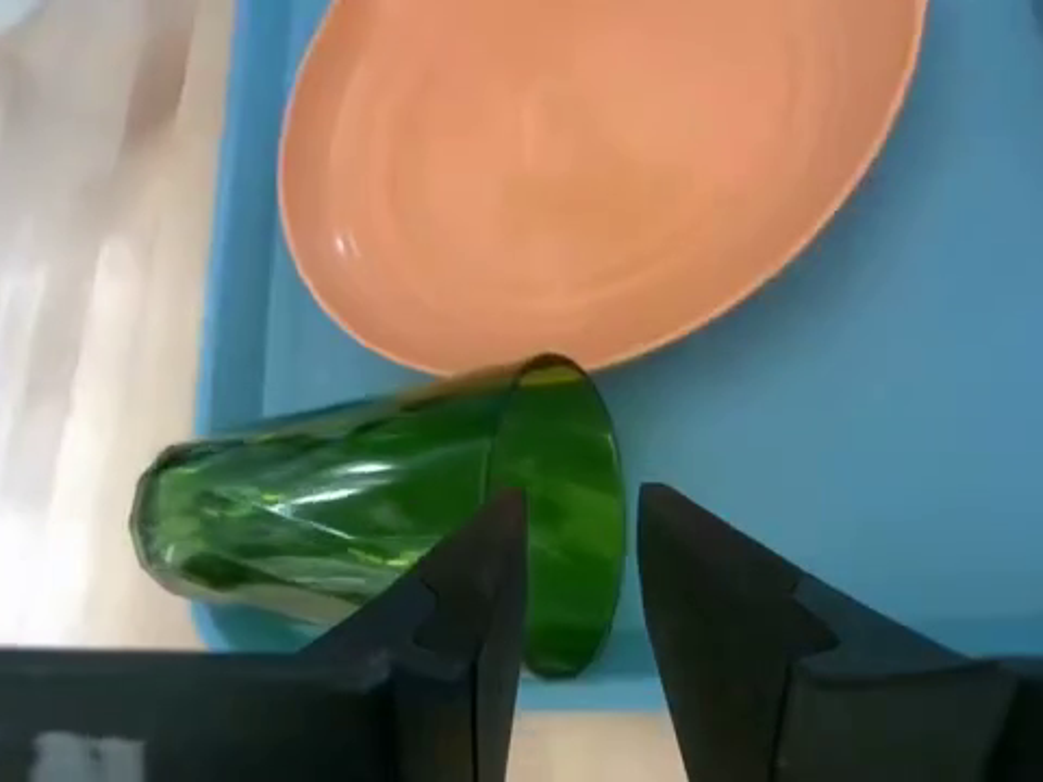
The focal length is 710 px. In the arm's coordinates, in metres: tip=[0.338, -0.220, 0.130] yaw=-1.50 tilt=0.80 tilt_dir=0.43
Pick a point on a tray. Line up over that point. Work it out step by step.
Tray: at (926, 415)
Spot straight below the gripper: (689, 609)
Offset right in the image ~ 0.081 m
Offset up in the image ~ 0.056 m
Image right, in the arm's axes = (cos(yaw), sin(yaw)) = (cos(-1.50), sin(-1.50)) = (0.071, -0.997)
Image up, in the arm's axes = (-sin(yaw), cos(yaw)) = (0.997, 0.071)
Move = offset right * image right + offset up * image up = 0.081 * (0.071, -0.997) + 0.056 * (0.997, 0.071) = (0.062, -0.077) m
Goal = tip + move = (0.338, -0.220) + (0.062, -0.077) = (0.400, -0.297) m
Distance to move = sqrt(0.062**2 + (-0.077)**2) = 0.099 m
Already lined up (within 0.02 m)? 0.099 >= 0.02, so no
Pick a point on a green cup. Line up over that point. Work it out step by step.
Green cup: at (294, 511)
Spot straight below the gripper: (689, 609)
Offset right in the image ~ -0.112 m
Offset up in the image ~ 0.028 m
Image right, in the arm's axes = (cos(yaw), sin(yaw)) = (cos(-1.50), sin(-1.50)) = (0.071, -0.997)
Image up, in the arm's axes = (-sin(yaw), cos(yaw)) = (0.997, 0.071)
Move = offset right * image right + offset up * image up = -0.112 * (0.071, -0.997) + 0.028 * (0.997, 0.071) = (0.020, 0.114) m
Goal = tip + move = (0.338, -0.220) + (0.020, 0.114) = (0.358, -0.106) m
Distance to move = sqrt(0.020**2 + 0.114**2) = 0.116 m
Already lined up (within 0.02 m)? 0.116 >= 0.02, so no
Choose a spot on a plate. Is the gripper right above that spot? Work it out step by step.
Plate: at (570, 161)
Spot straight below the gripper: (689, 609)
Offset right in the image ~ -0.030 m
Offset up in the image ~ 0.185 m
Image right, in the arm's axes = (cos(yaw), sin(yaw)) = (cos(-1.50), sin(-1.50)) = (0.071, -0.997)
Image up, in the arm's axes = (-sin(yaw), cos(yaw)) = (0.997, 0.071)
Move = offset right * image right + offset up * image up = -0.030 * (0.071, -0.997) + 0.185 * (0.997, 0.071) = (0.182, 0.043) m
Goal = tip + move = (0.338, -0.220) + (0.182, 0.043) = (0.520, -0.177) m
Distance to move = sqrt(0.182**2 + 0.043**2) = 0.187 m
Lined up (within 0.02 m)? 0.187 >= 0.02, so no
